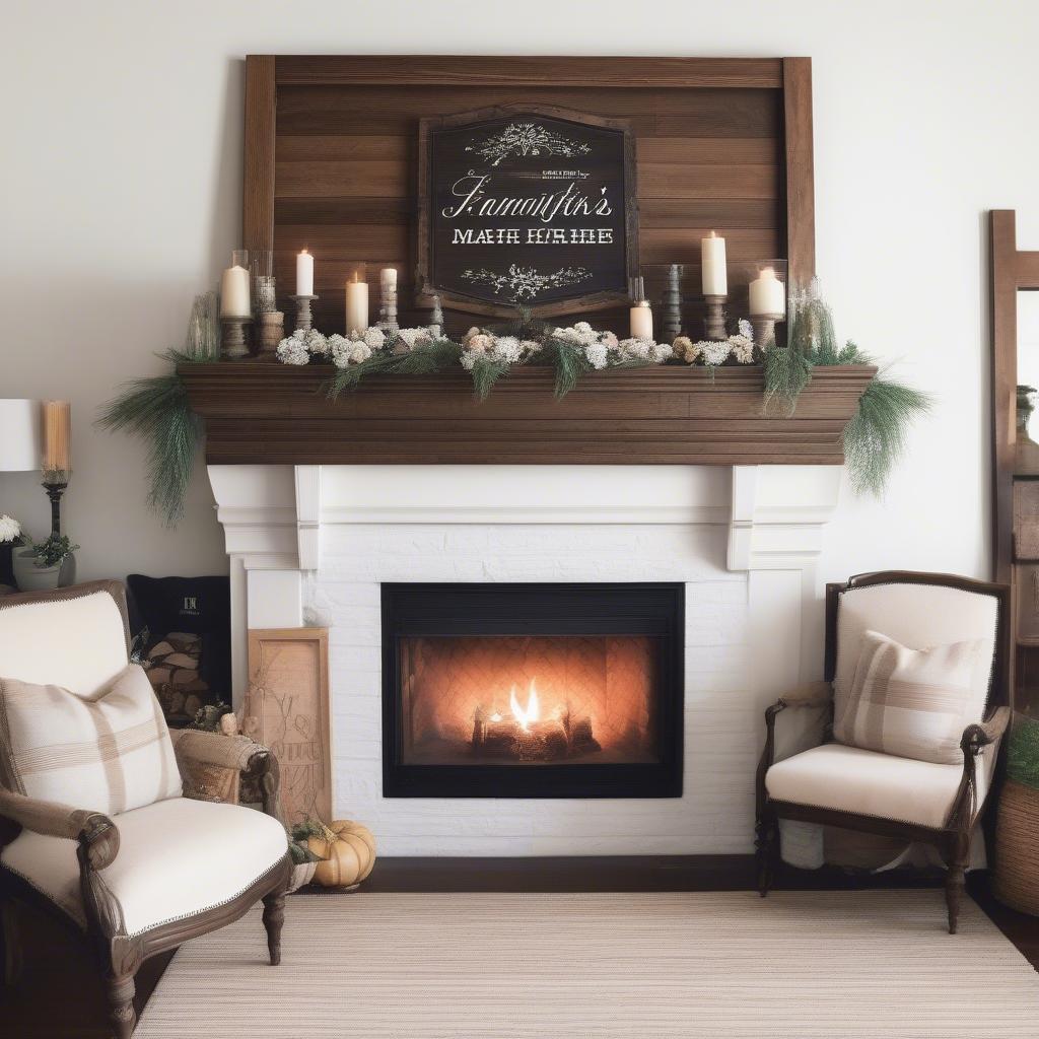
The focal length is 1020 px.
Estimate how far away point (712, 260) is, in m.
3.193
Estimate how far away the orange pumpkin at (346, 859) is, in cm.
318.6
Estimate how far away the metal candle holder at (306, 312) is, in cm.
321.9
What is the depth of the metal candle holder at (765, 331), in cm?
317.8
